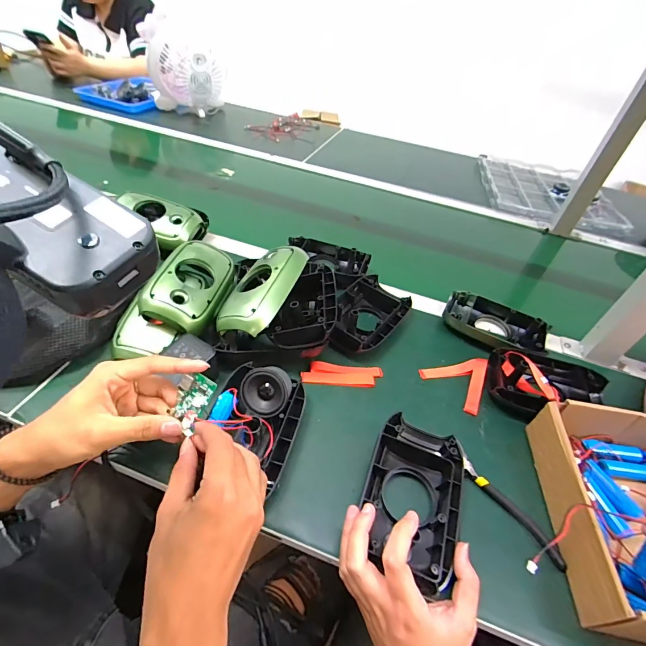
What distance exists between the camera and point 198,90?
1140 mm

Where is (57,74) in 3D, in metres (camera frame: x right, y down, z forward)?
(-0.914, -0.856, 1.254)

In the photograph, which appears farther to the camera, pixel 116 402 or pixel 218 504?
pixel 116 402

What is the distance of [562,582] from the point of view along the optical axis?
1.158ft

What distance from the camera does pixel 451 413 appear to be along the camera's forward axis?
18.81 inches

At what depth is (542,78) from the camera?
132.7 centimetres

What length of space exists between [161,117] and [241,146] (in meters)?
0.337

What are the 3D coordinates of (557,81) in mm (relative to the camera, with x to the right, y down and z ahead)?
(811, -838, 1260)

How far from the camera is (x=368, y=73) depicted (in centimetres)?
208.2

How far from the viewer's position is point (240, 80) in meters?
2.309

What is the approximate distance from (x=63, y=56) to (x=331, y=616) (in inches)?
68.28

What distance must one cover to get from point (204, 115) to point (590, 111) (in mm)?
1219

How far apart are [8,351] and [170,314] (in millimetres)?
362

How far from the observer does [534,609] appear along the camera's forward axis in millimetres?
344

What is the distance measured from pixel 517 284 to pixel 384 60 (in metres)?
1.749

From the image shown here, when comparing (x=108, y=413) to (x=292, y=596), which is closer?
(x=108, y=413)

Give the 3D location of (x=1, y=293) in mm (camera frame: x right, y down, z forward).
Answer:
(-110, -10, 125)

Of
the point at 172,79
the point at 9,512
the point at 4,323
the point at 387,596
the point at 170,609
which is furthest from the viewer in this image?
the point at 172,79

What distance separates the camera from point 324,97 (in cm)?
228.8

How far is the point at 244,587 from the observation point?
0.471 metres

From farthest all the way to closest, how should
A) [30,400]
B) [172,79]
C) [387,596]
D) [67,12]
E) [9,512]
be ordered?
[67,12] → [172,79] → [30,400] → [9,512] → [387,596]

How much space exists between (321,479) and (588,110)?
1383 mm

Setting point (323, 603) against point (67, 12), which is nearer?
point (323, 603)
